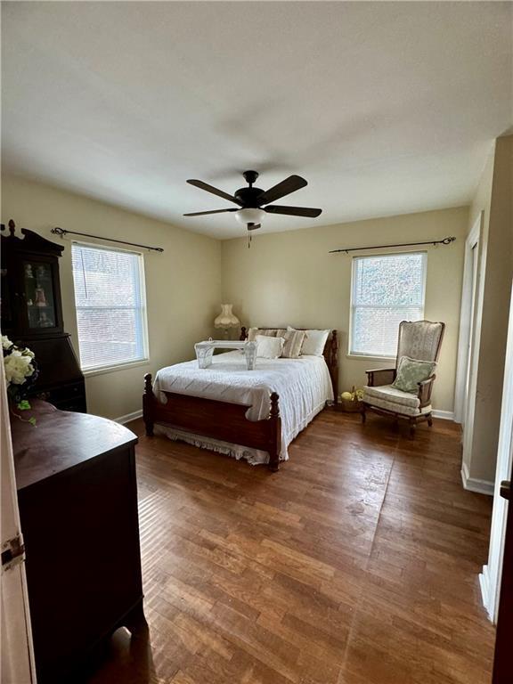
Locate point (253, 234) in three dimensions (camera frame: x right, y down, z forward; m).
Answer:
(-0.05, -1.78, 4.92)

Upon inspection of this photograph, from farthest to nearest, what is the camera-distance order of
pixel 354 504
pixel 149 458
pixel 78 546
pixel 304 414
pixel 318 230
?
pixel 318 230, pixel 304 414, pixel 149 458, pixel 354 504, pixel 78 546

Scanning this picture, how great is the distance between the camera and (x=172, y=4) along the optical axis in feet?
3.81

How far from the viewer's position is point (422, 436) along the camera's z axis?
329cm

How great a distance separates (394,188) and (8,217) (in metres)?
3.70

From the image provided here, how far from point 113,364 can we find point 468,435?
12.3ft

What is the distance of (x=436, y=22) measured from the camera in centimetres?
124

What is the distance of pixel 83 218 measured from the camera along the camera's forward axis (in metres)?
3.22

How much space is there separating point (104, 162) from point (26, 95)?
0.79m

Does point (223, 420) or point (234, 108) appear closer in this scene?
point (234, 108)

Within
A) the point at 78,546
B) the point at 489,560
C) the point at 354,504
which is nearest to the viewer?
the point at 78,546

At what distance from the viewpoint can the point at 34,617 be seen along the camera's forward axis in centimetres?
96

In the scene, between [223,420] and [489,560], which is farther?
[223,420]

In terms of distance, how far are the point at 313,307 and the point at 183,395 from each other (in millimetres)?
2450

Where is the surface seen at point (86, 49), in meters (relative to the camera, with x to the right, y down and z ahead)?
(-0.79, -1.36, 1.38)

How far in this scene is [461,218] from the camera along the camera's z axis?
3545mm

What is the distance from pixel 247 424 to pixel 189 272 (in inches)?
111

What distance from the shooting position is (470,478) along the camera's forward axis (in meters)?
2.33

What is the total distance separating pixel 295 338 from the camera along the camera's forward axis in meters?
4.16

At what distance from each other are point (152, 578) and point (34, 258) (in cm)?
269

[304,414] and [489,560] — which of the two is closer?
[489,560]

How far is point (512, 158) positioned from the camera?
2.07 metres

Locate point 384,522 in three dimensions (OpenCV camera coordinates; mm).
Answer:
(862, 1216, 2000)
